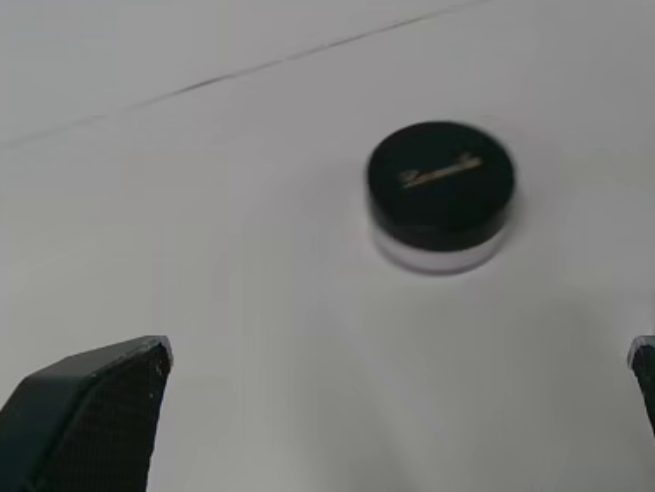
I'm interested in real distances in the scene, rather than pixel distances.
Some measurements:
pixel column 439, row 269 → pixel column 537, row 262 length: 3 centimeters
pixel column 439, row 269 camera distance: 24 centimeters
pixel column 537, row 262 depth estimate: 24 centimeters
pixel column 73, row 463 depth from viewpoint: 7 centimeters
viewer distance to pixel column 399, row 286: 24 centimeters
